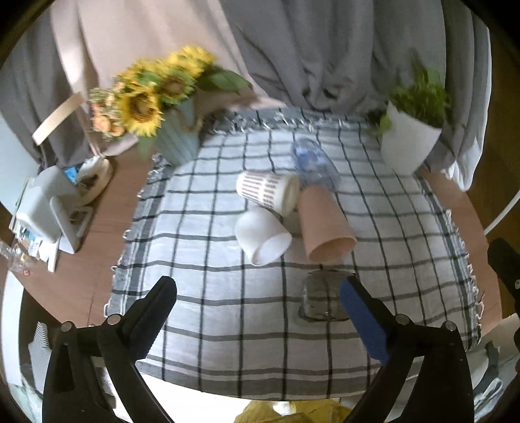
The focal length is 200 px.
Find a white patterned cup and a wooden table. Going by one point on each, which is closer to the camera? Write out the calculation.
White patterned cup: at (266, 192), depth: about 28.8 cm
Wooden table: at (107, 211), depth: about 41.2 cm
Comparison: 28.8 < 41.2
Closer: white patterned cup
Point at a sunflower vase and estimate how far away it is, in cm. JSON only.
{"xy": [177, 140], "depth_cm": 35.2}
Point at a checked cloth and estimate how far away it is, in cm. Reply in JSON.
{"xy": [211, 293], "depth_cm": 26.6}
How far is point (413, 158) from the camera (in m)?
0.281
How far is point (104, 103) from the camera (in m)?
0.213
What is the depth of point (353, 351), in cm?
19.6
